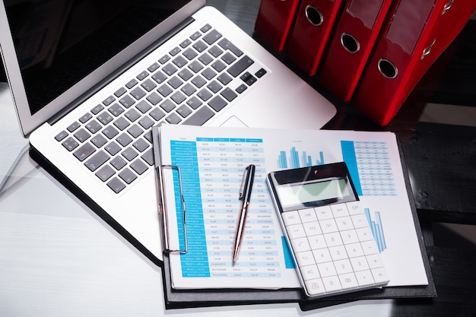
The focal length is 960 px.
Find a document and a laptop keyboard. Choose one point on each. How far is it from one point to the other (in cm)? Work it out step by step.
Document: pixel (262, 228), depth ≈ 112.3 cm
Laptop keyboard: pixel (158, 103), depth ≈ 119.3 cm
Gap in the image plane ≈ 19.6 cm
Depth gap = 119.3 - 112.3 = 7.0 cm
Total distance = √(gap in the image plane² + depth gap²) = √(19.6² + 7.0²) = 20.8 cm
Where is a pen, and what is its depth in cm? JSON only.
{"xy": [243, 207], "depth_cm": 112.3}
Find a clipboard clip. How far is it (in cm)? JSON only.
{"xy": [165, 213], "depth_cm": 111.2}
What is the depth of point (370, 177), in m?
1.175
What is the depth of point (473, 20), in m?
1.354
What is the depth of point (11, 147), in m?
1.178
